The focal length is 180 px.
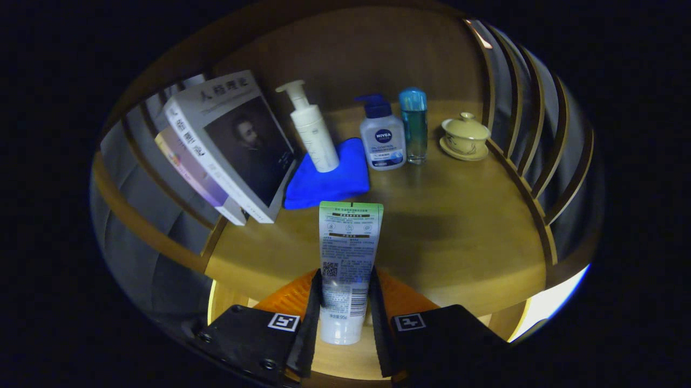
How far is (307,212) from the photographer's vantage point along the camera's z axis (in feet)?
0.85

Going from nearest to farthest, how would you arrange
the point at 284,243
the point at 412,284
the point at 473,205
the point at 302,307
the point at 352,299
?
the point at 302,307, the point at 352,299, the point at 412,284, the point at 473,205, the point at 284,243

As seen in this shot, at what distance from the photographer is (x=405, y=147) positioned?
242 mm

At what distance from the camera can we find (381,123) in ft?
0.68

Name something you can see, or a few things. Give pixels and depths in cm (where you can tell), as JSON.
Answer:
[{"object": "saucer", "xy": [453, 153], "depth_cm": 24.5}, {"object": "blue-capped pump bottle", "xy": [382, 137], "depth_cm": 22.4}, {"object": "folded blue cloth", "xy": [329, 181], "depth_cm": 26.1}, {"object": "tall clear blue bottle", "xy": [413, 125]}, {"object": "white pump bottle", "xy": [313, 132], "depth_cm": 23.4}, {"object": "wooden back panel", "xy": [356, 59]}]

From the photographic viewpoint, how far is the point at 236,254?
234 millimetres

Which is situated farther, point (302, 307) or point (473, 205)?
point (473, 205)

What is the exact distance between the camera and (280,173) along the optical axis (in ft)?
0.94

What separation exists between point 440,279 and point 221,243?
351 millimetres

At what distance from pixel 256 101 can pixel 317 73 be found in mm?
119

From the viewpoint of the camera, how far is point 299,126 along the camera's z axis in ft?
0.75

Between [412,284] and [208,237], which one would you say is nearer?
[412,284]

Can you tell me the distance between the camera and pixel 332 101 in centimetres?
27.3

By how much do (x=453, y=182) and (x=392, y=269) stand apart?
0.17 metres

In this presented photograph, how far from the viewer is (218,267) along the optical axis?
22.2 centimetres

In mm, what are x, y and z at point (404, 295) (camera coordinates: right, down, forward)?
(33, 66, 90)

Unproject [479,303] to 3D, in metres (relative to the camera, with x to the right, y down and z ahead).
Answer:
(0.133, 0.121, 0.112)

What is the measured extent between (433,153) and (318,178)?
20.6 centimetres
